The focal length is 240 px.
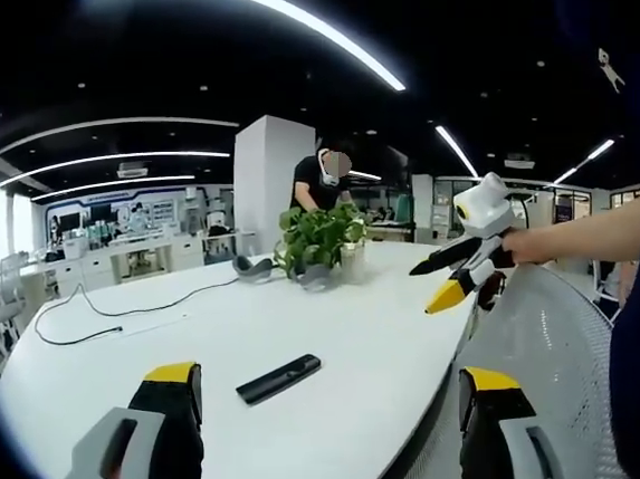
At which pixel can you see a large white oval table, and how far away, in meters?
(333,333), 0.476 meters

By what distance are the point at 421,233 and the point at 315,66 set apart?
2570 mm

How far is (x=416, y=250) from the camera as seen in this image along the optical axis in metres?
1.349

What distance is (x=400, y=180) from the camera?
2.038 m

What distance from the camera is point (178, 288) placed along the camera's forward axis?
30.10 inches

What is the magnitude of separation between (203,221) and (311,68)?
2458mm

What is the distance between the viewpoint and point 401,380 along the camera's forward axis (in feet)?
1.008

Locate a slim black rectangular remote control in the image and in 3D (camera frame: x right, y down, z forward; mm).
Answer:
(279, 380), at (-65, 214, 314)

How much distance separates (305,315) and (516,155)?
17.878ft

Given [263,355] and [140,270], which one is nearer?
[263,355]

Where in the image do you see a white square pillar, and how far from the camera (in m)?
(268,182), 3.198 m

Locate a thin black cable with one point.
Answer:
(120, 313)

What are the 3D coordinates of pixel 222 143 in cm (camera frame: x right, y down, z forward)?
(-203.1, -200.4, 433.9)

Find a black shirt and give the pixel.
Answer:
(318,184)

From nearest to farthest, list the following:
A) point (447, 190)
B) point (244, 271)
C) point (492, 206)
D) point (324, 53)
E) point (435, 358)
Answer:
point (492, 206)
point (435, 358)
point (244, 271)
point (324, 53)
point (447, 190)

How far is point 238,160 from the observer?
3.662 metres

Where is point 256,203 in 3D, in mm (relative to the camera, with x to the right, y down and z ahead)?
(-922, -520, 3317)

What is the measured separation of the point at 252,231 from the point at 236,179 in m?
1.069

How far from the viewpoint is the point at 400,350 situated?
39.3 cm

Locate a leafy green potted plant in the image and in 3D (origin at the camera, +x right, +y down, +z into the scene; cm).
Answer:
[318,237], at (-0.4, -0.8, 82.8)

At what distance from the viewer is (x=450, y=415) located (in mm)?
218

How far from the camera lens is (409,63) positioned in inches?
73.40
